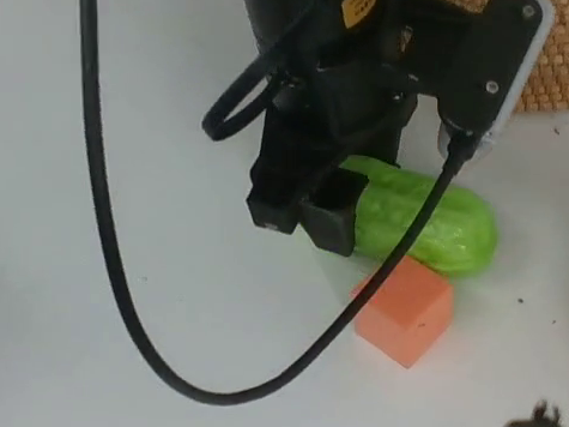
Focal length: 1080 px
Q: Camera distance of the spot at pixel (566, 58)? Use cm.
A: Looks like 60.6 cm.
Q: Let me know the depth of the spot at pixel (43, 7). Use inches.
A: Estimated at 29.7 in.
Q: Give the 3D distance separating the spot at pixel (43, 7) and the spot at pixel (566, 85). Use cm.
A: Roughly 35.9 cm in a straight line.
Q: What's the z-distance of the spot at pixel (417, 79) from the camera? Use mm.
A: About 483 mm.
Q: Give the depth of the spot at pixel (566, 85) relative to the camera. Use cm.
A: It's about 62.4 cm away.
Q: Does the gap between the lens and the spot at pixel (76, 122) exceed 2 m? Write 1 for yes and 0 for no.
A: 0
